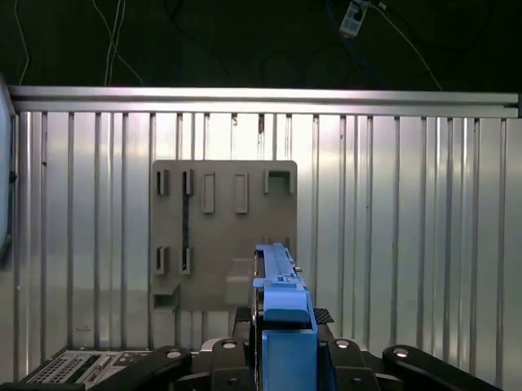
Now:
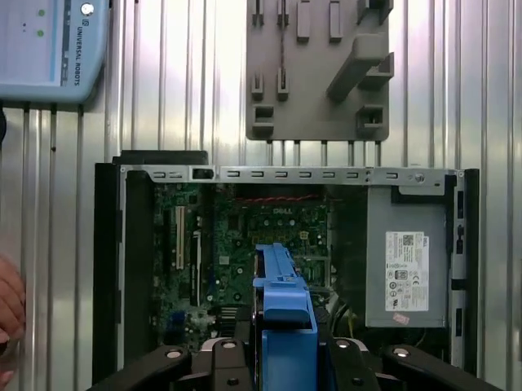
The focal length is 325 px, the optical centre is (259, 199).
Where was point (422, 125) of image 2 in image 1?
[331, 293]
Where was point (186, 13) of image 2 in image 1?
[93, 179]
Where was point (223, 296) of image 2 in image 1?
out of view
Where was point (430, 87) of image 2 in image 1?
[340, 255]
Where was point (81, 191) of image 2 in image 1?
out of view
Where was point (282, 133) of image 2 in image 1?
[188, 305]
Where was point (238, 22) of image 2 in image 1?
[145, 189]
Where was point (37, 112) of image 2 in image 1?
out of view
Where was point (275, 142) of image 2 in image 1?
[182, 312]
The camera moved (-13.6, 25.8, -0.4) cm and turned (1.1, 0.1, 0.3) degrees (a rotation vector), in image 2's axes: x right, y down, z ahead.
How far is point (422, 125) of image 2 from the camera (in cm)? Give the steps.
In image 1: (331, 293)
Lens distortion: small
With the camera's turn undone = (331, 293) rotated by (-1.1, -0.1, -0.3) degrees = (331, 299)
Parallax in y = 299 − 125 = 174 px
Pixels from centre = 299 − 199 = 100 px
Depth = (focal length × move down − pixels from centre × move ahead) ÷ parallax = (325 × 25.8 − 100 × (-0.4)) ÷ 174 = (8385 − (-40)) ÷ 174 = 8425 ÷ 174 = 48.4 cm
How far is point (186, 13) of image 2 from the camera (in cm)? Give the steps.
In image 1: (93, 179)
Lens distortion: small
With the camera's turn undone = (93, 179) rotated by (-1.1, -0.1, -0.3) degrees = (92, 186)
Parallax in y = 186 − 13 = 173 px
Pixels from centre = 186 − 199 = -13 px
Depth = (focal length × move down − pixels from centre × move ahead) ÷ parallax = (325 × 25.8 − (-13) × (-0.4)) ÷ 173 = (8385 − 5.2) ÷ 173 = 8379.8 ÷ 173 = 48.4 cm
